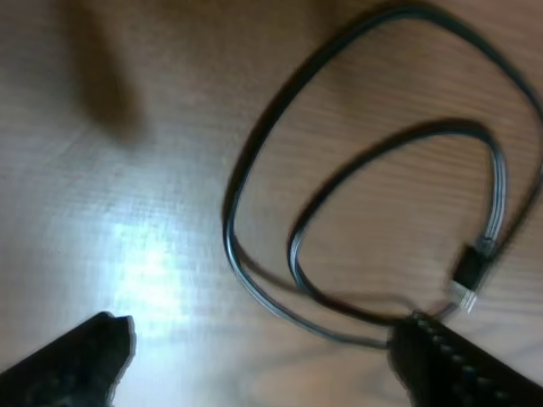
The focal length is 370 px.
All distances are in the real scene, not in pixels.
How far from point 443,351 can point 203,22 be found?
0.115m

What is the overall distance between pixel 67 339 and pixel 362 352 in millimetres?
184

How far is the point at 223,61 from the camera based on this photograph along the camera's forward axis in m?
0.126

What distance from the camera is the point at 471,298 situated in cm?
22.3

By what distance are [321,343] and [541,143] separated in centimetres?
15.4

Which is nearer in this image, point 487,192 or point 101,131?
point 101,131

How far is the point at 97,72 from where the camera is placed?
0.116 meters

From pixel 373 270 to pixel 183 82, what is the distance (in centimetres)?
13.0

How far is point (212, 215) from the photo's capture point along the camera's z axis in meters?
0.151

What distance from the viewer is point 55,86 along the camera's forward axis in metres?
0.114

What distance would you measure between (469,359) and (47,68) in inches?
5.32

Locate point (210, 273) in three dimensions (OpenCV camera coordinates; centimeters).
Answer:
(-2.7, 3.1, 16.3)

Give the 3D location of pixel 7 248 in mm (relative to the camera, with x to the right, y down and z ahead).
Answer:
(-97, 16, 132)

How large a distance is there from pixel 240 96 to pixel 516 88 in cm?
12.6

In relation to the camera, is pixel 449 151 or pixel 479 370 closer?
pixel 479 370

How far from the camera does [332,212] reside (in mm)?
168

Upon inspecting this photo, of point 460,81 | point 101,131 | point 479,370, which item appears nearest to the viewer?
point 479,370

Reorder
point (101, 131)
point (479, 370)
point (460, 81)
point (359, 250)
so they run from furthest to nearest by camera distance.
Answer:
point (359, 250) → point (460, 81) → point (101, 131) → point (479, 370)

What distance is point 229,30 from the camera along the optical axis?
12.2 cm

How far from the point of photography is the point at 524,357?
0.921 feet

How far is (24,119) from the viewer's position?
4.55 inches

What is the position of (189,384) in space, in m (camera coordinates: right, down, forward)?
(-0.043, 0.095, 0.191)

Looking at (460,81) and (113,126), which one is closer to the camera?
(113,126)
